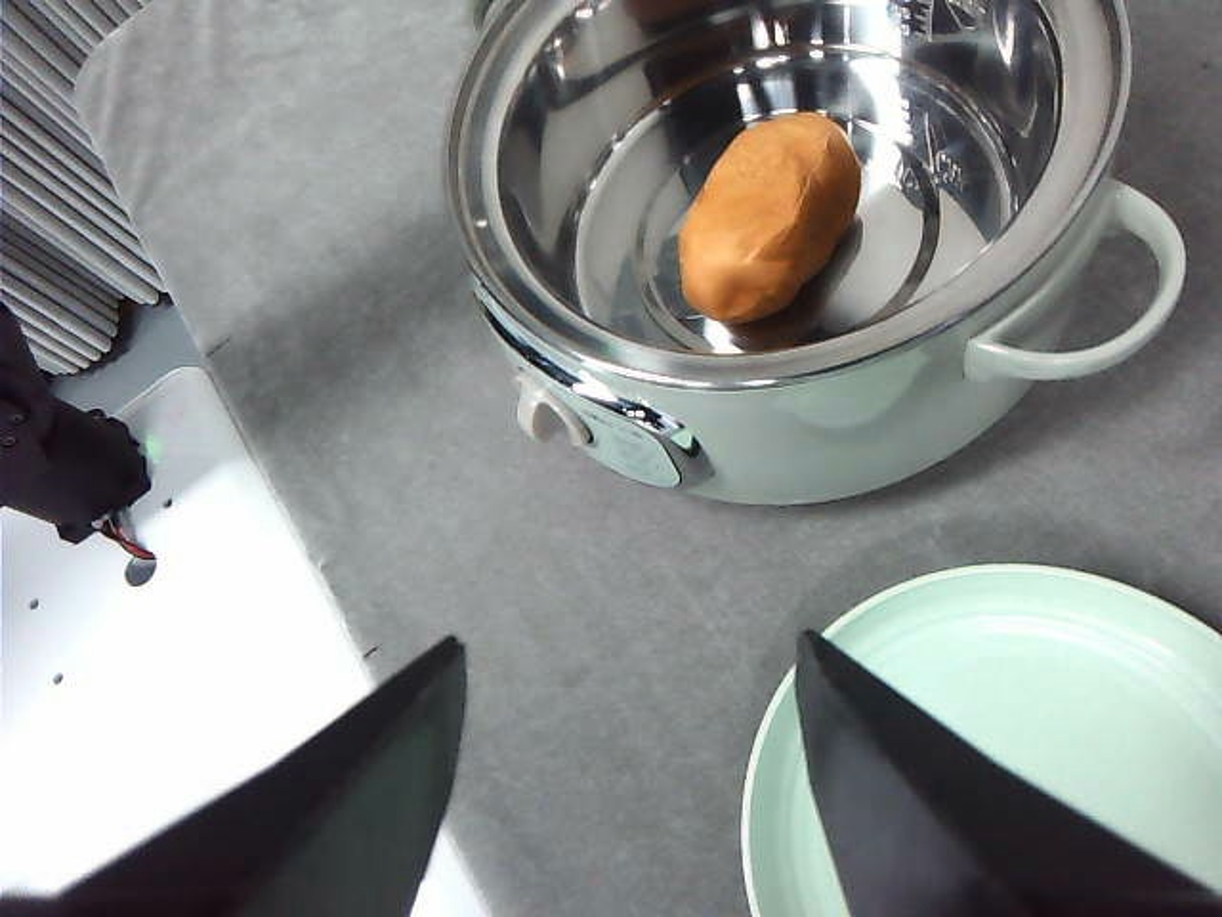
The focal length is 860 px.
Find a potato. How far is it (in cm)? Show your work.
Pixel: (770, 214)
Opposite edges: (703, 315), (833, 121)
Apparent size = √((833 - 703)² + (315 - 121)²) = 234 px
Actual size ≈ 9.0 cm
Depth = focal length × actual size / apparent size = 860 × 9.0 / 234 = 33.1 cm
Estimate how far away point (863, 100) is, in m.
0.391
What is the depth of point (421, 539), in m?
0.432
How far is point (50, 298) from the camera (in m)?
1.450
